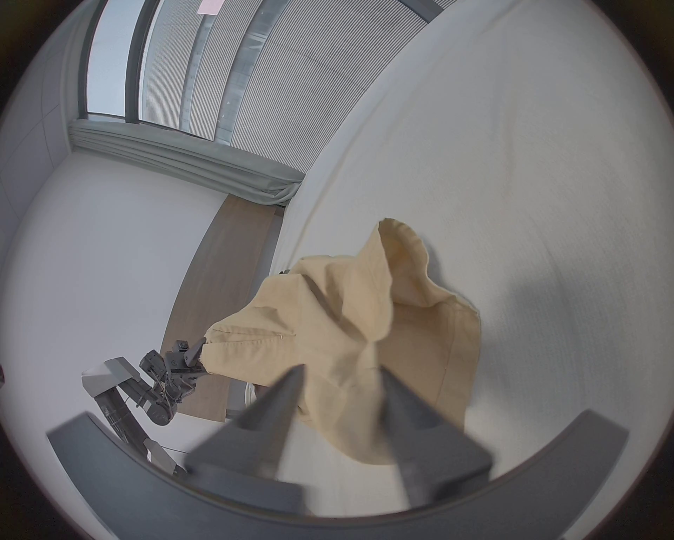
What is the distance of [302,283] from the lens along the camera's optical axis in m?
0.21

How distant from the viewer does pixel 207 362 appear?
0.26 metres

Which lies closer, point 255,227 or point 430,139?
point 430,139

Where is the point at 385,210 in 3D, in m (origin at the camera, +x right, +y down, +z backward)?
(0.075, -0.092, -0.263)

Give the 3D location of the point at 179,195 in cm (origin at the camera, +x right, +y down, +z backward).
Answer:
(-116.8, -56.1, -103.5)

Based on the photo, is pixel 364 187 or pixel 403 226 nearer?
pixel 403 226

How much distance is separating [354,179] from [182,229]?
3.930 feet

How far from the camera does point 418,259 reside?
123mm

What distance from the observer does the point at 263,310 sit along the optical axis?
0.27 meters

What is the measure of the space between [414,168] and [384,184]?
0.210ft

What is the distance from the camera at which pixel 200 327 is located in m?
0.80

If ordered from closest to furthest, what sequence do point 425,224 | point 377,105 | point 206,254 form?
point 425,224 < point 377,105 < point 206,254

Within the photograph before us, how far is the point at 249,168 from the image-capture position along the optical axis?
1053 millimetres

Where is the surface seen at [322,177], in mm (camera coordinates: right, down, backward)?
(-54, -376, -685)

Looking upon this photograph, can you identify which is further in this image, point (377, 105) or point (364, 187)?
point (377, 105)

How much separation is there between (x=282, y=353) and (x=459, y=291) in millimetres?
241

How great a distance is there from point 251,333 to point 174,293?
93.3cm

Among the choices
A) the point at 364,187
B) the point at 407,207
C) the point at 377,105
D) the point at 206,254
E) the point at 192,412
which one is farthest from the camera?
the point at 206,254

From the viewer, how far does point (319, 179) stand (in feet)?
2.40

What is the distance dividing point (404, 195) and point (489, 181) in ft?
0.39

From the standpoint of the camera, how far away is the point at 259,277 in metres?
1.07

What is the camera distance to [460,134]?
16.4 cm

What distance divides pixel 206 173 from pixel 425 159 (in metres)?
1.41
